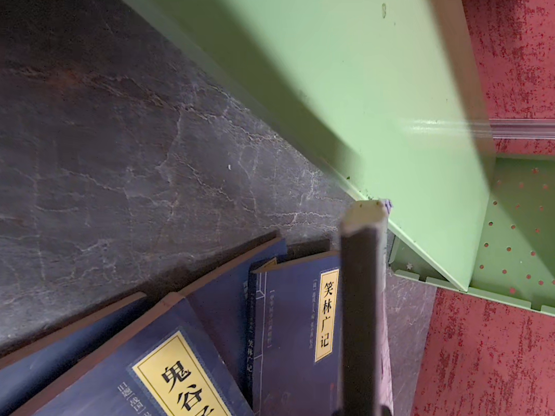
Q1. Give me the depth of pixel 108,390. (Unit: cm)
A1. Looks like 21.8 cm.

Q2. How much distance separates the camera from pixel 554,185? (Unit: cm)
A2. That's 39.3 cm.

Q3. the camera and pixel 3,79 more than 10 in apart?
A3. no

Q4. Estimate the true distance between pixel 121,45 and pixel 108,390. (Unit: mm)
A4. About 183 mm, straight-line.

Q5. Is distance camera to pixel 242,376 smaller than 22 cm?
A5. no

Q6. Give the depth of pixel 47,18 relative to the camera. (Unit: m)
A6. Approximately 0.207 m.

